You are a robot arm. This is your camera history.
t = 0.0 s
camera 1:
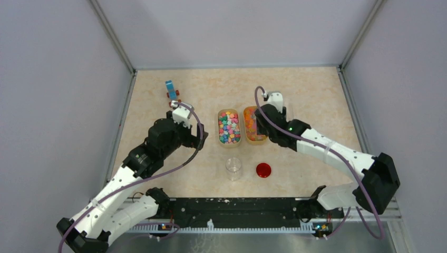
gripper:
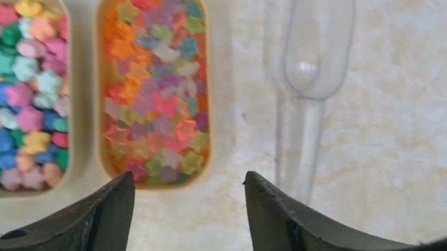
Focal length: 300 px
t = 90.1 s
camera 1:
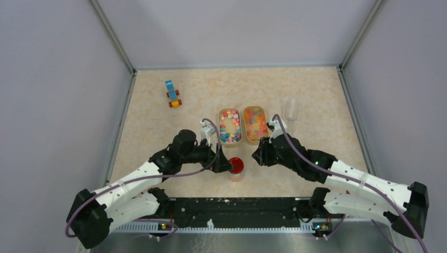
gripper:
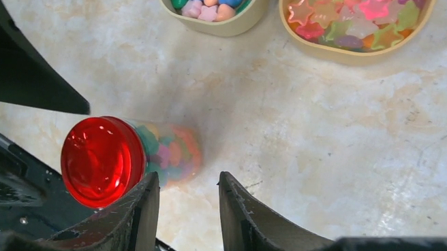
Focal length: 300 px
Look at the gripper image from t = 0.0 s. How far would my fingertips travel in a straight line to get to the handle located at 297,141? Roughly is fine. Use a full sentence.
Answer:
The straight-line distance between the gripper tips and the handle located at 297,141 is 0.19 meters.
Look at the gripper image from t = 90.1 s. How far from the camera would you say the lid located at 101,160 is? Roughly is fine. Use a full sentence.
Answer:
The lid located at 101,160 is at a depth of 0.19 meters.
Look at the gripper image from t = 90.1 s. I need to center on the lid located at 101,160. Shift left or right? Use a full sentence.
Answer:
With respect to the fingers, the lid located at 101,160 is located on the left.
